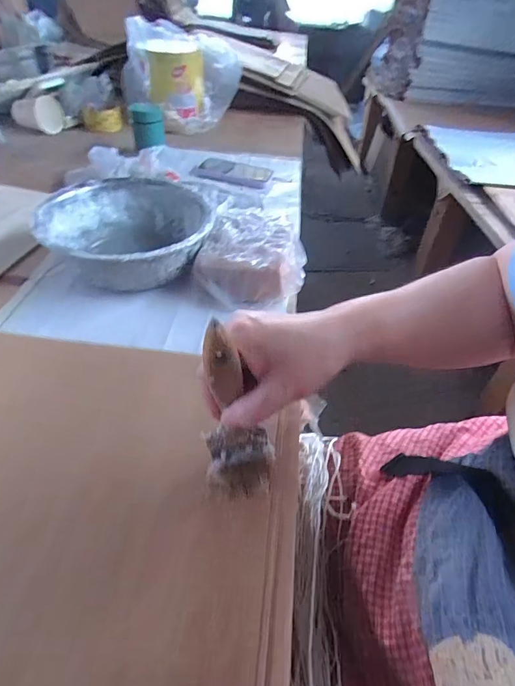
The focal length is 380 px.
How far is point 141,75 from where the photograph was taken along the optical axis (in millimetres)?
961

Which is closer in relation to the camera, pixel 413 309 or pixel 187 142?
pixel 413 309

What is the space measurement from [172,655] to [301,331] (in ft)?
0.732

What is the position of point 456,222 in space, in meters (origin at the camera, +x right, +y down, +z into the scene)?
(0.666, -0.402, 1.248)

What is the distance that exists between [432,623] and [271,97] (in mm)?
1273

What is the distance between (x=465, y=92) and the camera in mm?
1856

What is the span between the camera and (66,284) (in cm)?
49.4

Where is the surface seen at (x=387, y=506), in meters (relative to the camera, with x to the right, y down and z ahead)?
(0.122, 0.152, 0.349)

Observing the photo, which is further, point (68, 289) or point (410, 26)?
point (410, 26)

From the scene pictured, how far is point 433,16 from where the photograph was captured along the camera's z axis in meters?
1.475

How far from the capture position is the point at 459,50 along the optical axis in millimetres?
1708

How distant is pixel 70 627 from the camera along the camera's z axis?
0.253 meters

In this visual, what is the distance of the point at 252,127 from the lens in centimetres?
109.2

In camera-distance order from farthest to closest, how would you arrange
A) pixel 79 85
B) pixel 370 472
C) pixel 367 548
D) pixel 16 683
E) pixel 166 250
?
pixel 79 85, pixel 166 250, pixel 370 472, pixel 367 548, pixel 16 683

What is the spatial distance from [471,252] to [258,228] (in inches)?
42.75

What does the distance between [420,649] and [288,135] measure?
1.206 metres

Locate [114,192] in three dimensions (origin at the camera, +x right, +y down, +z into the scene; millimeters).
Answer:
(-218, -229, 595)

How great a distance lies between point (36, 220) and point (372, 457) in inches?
19.65

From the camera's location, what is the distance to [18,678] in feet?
0.768

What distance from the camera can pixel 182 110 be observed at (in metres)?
0.992

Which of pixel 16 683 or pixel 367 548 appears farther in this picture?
pixel 367 548

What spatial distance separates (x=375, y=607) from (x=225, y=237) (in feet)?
1.438

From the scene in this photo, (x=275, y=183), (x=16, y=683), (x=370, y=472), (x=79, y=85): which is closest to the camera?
(x=16, y=683)
